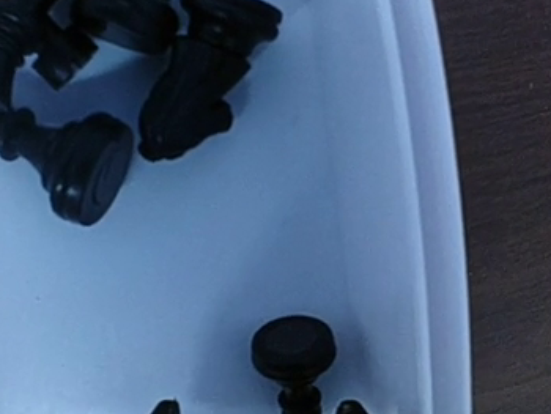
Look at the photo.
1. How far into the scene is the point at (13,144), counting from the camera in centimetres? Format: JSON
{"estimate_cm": 8.4}
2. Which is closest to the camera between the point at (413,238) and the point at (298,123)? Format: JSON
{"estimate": "point at (413,238)"}
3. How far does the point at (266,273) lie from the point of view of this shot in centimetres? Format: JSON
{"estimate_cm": 10.3}
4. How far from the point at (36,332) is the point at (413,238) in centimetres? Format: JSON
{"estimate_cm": 7.5}
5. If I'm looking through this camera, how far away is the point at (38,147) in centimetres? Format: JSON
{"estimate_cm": 8.3}
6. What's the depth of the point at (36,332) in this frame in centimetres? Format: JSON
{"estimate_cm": 9.9}
